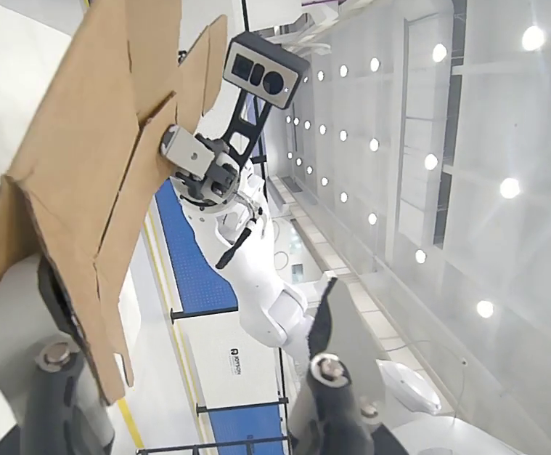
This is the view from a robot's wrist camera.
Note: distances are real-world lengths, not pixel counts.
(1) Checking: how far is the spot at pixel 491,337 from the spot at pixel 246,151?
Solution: 501 centimeters
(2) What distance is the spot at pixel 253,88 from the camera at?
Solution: 32 centimeters
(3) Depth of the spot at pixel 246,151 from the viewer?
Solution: 37 centimeters
